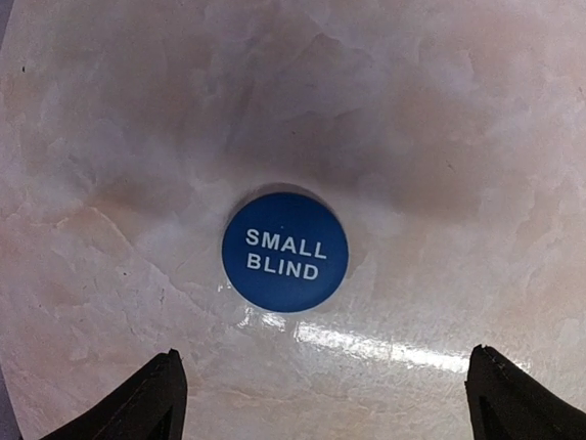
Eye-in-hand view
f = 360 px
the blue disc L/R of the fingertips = Left
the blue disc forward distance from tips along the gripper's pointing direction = 50 millimeters
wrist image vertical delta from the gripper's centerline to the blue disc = 10 millimeters up
